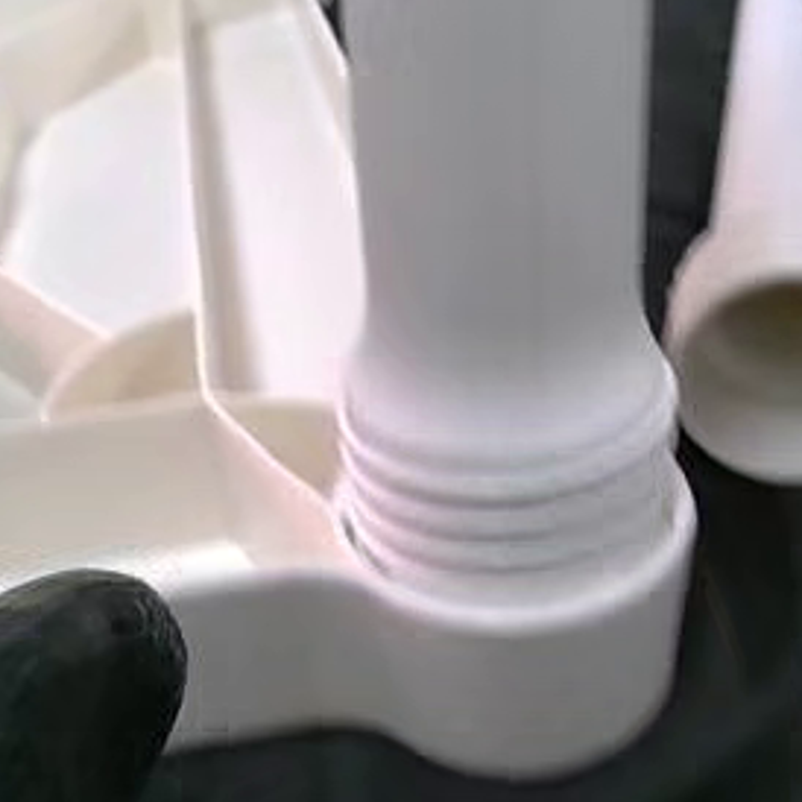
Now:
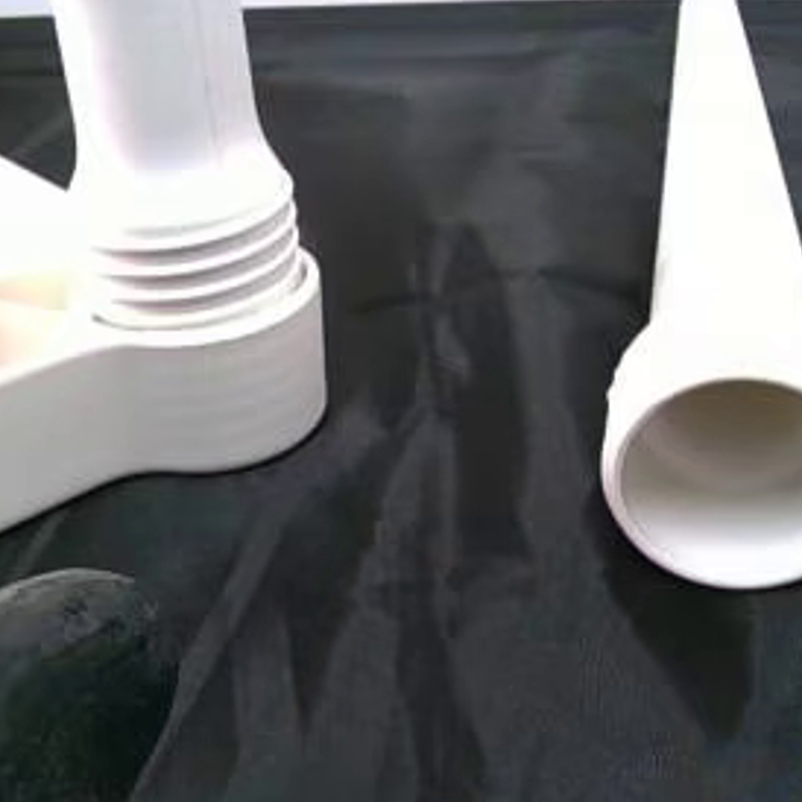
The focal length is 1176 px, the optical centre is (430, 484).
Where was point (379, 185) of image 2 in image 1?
hidden
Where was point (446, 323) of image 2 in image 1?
hidden
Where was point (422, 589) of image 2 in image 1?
hidden
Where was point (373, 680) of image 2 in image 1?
hidden
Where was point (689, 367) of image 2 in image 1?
[752, 270]
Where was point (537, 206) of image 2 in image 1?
hidden
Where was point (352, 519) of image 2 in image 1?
hidden
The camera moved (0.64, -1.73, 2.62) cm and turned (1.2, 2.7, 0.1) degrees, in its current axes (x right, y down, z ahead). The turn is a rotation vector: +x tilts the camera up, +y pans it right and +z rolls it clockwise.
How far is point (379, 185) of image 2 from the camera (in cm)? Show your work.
Same point in image 1: hidden, so can't triangulate
Depth by eye ≈ 42.1 cm
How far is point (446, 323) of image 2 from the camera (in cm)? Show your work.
Same point in image 1: hidden, so can't triangulate
Depth by eye ≈ 32.9 cm
